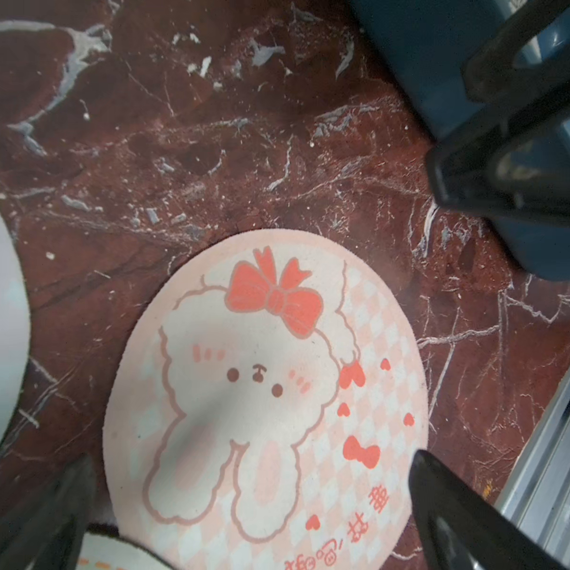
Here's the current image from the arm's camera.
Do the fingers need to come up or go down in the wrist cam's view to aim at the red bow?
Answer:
up
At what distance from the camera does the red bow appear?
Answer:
0.159 metres
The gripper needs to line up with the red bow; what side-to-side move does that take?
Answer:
0.001 metres to the left
